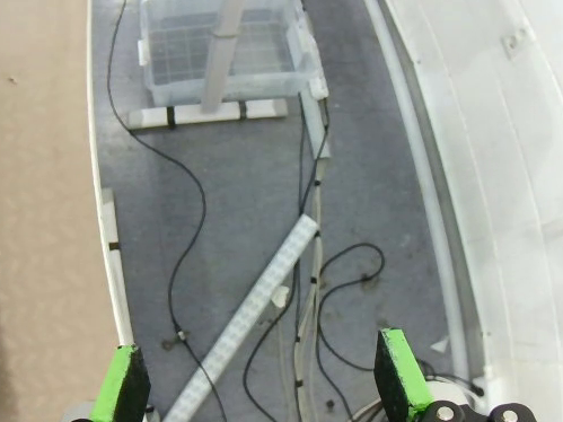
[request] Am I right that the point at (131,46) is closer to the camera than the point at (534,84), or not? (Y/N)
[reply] N.
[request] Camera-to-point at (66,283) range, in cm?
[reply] 27 cm.
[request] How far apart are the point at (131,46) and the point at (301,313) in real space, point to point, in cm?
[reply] 105 cm.
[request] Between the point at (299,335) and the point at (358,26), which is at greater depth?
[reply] The point at (358,26).
